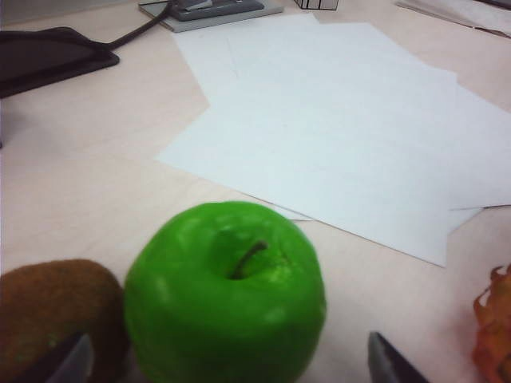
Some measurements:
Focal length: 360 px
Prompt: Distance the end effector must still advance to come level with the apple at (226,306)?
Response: 2.0 centimeters

